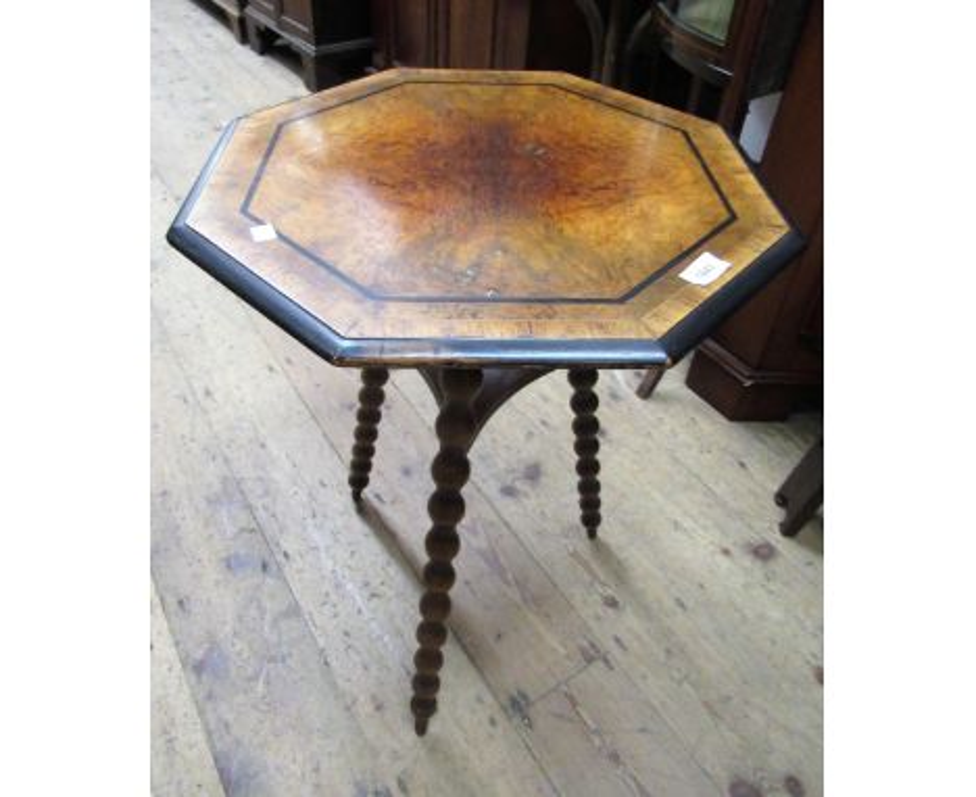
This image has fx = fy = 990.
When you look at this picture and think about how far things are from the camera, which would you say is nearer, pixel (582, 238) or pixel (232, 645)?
Pixel (582, 238).
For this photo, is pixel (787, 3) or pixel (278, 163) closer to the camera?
Pixel (278, 163).
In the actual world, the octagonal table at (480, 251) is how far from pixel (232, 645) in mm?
636 mm.
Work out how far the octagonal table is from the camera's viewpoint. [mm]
873 mm.
